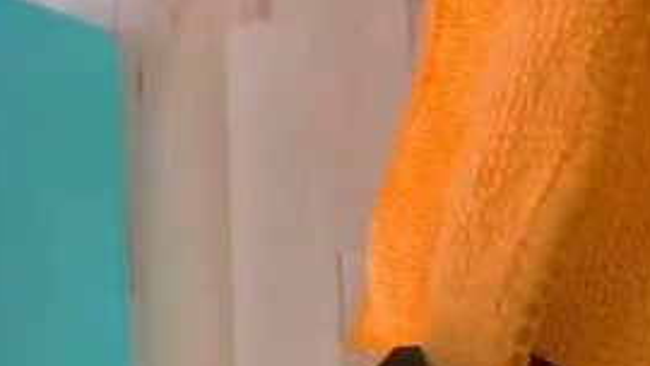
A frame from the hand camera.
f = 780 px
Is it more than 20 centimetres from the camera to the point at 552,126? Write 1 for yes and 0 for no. 0
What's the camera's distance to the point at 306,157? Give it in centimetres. 23 centimetres
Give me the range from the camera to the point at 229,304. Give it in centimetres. 24 centimetres
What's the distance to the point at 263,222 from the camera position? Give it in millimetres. 236 millimetres
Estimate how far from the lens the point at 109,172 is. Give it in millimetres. 278 millimetres
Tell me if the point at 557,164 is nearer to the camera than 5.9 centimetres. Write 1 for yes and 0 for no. 0
